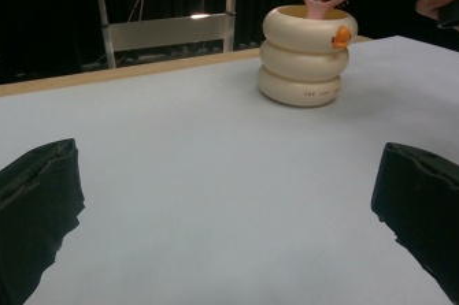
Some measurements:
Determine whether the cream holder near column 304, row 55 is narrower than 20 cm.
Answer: yes
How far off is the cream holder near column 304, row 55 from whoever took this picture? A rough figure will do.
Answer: around 13 in
